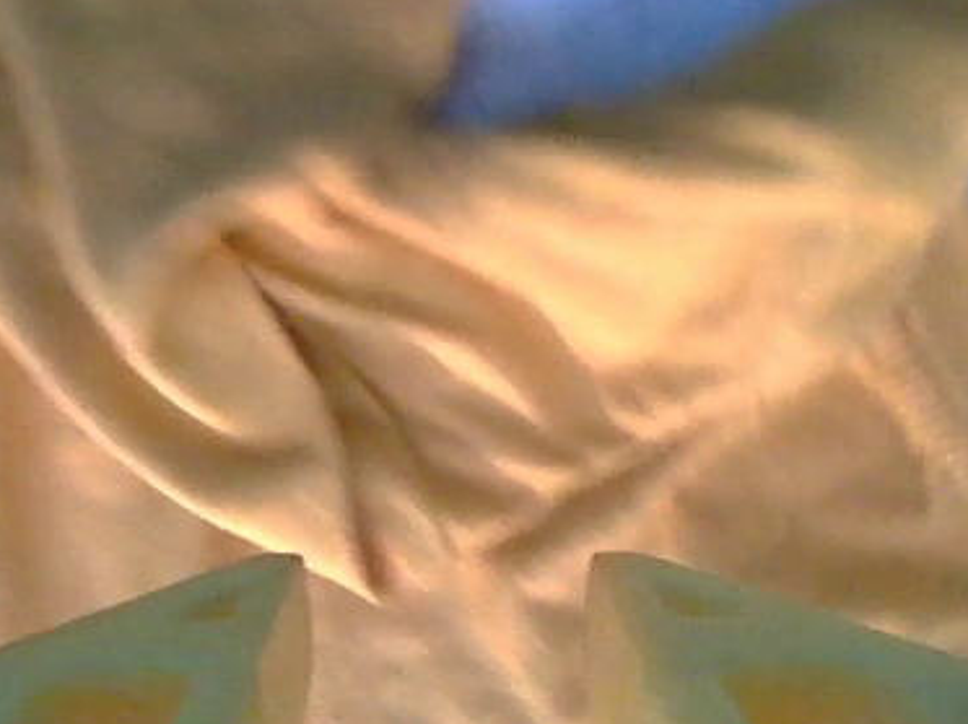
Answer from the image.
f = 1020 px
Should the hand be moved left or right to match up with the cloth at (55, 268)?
Left
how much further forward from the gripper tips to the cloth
About 0.094 meters
